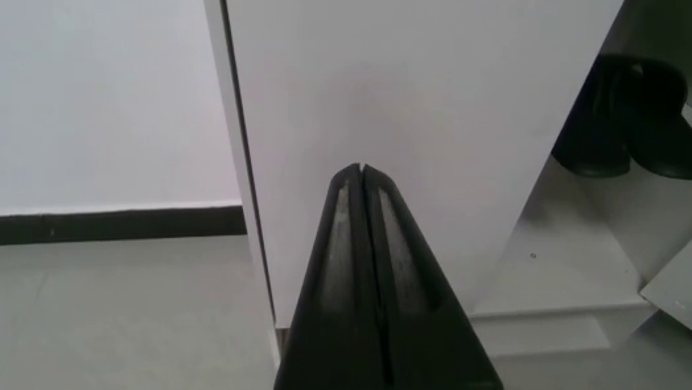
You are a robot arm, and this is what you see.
Prompt: Out of pixel [171, 261] and pixel [379, 139], which is closer in?
Response: pixel [379, 139]

Prompt: Need depth of pixel [24, 53] from the camera.
Response: 583 mm

Prompt: Given pixel [476, 262] and pixel [605, 319], return the one closer to the camera.
Response: pixel [476, 262]

